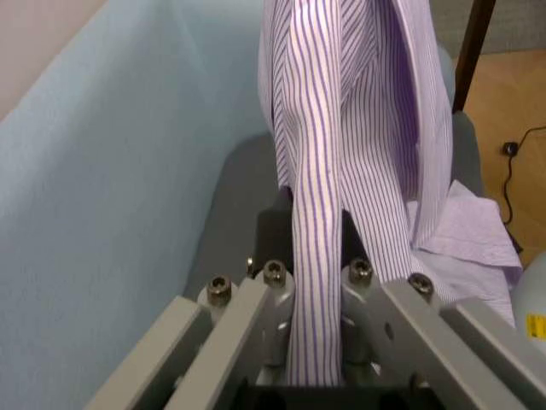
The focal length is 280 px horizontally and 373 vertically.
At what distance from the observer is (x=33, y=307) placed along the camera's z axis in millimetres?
369

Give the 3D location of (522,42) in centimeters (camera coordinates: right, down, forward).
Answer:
(113.7, -55.7, 123.9)

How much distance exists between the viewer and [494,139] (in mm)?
1077

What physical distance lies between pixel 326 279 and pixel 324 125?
0.043 m

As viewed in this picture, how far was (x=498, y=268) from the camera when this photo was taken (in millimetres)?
444

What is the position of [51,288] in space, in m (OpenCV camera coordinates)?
(-0.311, 0.086, 0.389)

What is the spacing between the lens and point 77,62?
0.464m

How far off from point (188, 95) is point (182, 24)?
0.380 ft

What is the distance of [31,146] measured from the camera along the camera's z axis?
1.280 ft

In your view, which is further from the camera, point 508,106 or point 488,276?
point 508,106

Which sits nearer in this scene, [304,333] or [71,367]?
[304,333]

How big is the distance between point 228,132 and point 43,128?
0.442 meters

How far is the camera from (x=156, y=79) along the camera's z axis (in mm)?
568

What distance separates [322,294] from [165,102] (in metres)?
0.582

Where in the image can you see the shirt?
(358, 128)

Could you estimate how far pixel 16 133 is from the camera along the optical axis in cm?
38.8

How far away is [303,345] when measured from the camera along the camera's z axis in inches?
3.76

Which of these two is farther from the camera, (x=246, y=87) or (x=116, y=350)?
(x=246, y=87)
